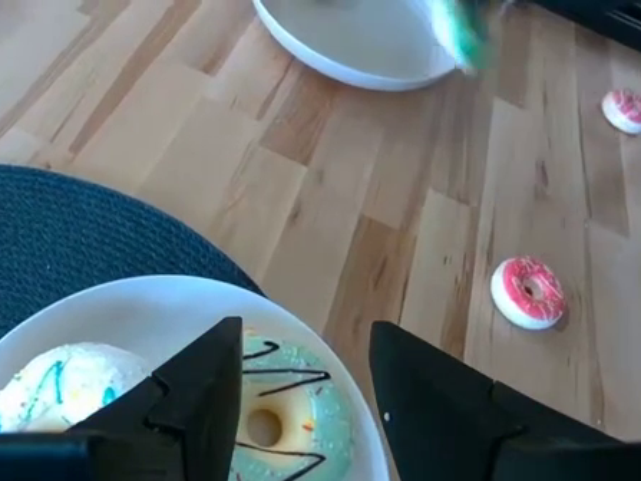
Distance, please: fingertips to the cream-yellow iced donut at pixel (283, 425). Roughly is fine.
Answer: 121 mm
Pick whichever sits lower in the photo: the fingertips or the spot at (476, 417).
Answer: the spot at (476, 417)
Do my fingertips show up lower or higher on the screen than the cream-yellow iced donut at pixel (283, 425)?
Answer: higher
